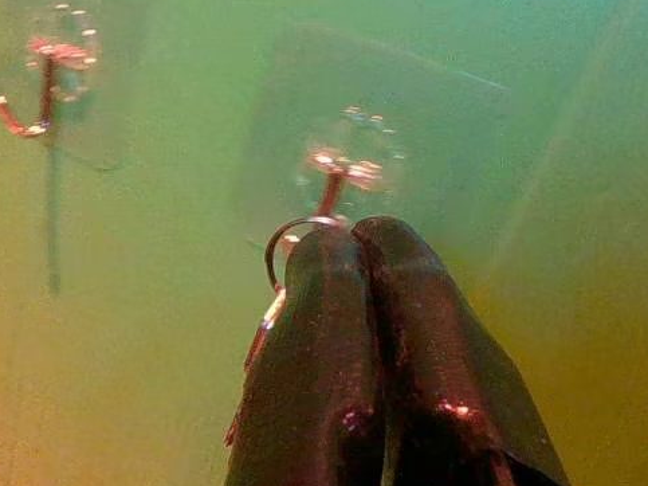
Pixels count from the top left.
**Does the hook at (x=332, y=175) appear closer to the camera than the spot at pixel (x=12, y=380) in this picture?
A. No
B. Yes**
B

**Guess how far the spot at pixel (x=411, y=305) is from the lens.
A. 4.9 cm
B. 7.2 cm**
B

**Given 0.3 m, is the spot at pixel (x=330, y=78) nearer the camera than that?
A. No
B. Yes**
B

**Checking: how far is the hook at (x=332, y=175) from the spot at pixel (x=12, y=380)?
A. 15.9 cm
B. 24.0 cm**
A

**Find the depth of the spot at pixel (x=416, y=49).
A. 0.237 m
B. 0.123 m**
B

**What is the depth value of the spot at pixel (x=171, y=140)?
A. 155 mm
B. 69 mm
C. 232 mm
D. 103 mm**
A

